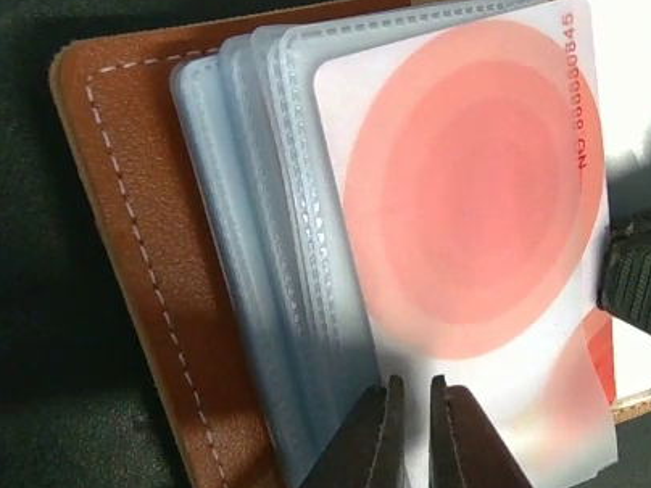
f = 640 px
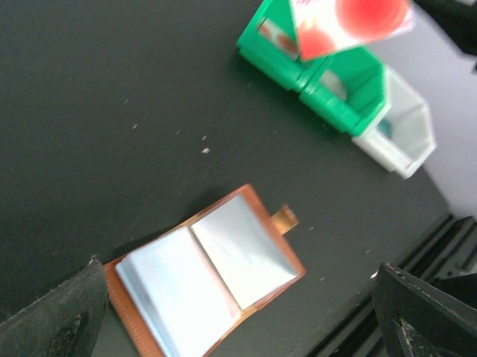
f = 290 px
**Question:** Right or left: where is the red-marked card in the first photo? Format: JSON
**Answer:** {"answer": "right"}

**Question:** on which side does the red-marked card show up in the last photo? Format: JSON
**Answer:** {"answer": "right"}

